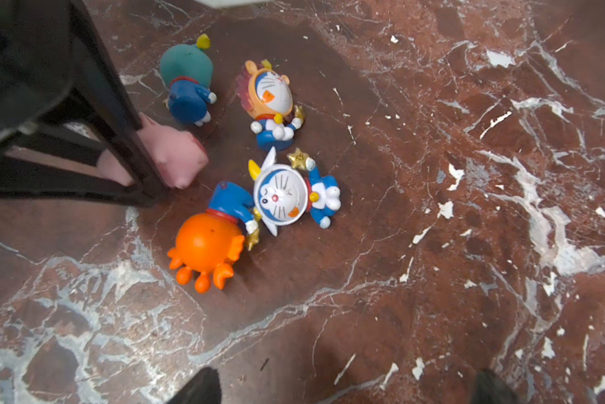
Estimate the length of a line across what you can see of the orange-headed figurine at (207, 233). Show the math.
Real size ≈ 2.9 cm
Edge pixels: (188, 219), (239, 256)
Apparent size = √((239 - 188)² + (256 - 219)²) = 63 px
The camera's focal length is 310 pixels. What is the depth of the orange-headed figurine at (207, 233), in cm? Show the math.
Depth = focal length · real size / apparent size = 310 · 2.9 / 63 = 14.3 cm
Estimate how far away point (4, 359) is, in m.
0.14
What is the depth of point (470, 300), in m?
0.17
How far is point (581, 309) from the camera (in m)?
0.17
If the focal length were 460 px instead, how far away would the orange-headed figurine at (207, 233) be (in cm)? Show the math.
Depth = focal length · real size / apparent size = 460 · 2.9 / 63 = 21.2 cm
